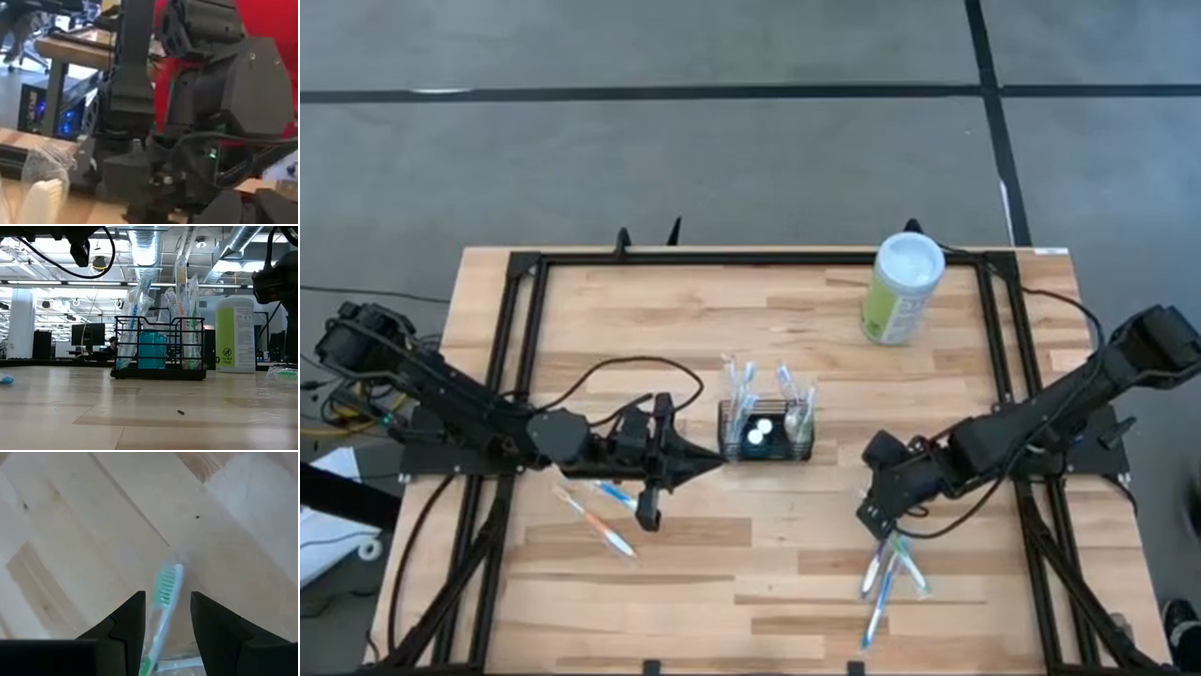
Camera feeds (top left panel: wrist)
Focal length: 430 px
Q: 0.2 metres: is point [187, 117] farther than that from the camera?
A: yes
